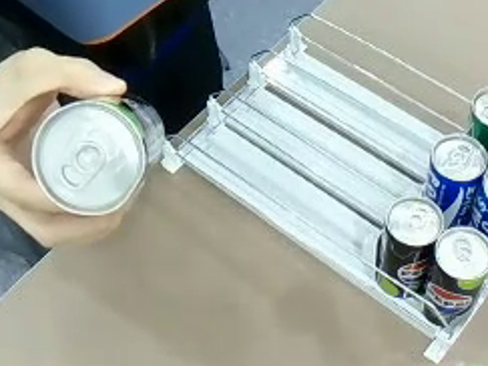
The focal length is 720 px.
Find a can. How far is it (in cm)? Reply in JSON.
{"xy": [412, 230], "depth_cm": 61.7}
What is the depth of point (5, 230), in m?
1.790
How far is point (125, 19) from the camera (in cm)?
57.8
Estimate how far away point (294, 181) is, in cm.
79.2
